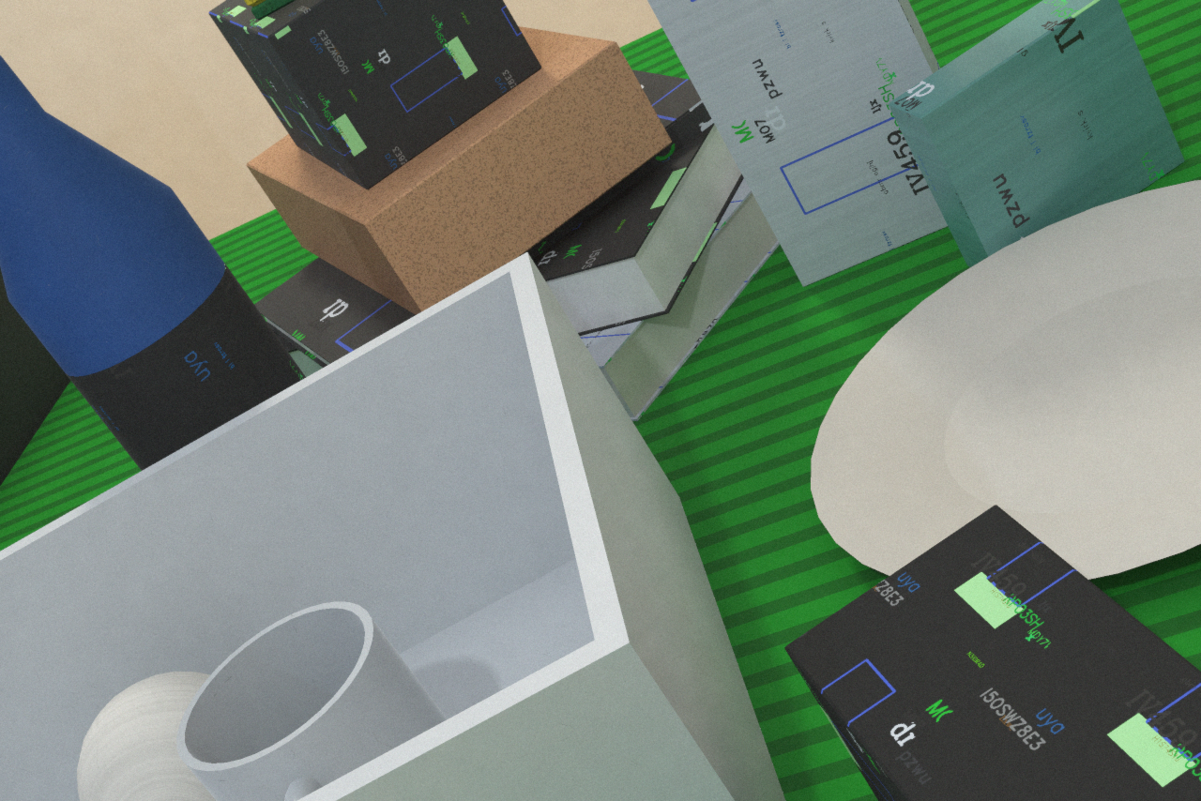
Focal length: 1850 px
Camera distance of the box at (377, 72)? 0.79 m.
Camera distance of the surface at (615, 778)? 0.46 m.
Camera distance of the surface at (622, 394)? 0.79 m.
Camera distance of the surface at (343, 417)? 0.68 m.
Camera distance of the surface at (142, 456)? 0.73 m.
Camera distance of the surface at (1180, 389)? 0.61 m.
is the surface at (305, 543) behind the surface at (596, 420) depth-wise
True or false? True.
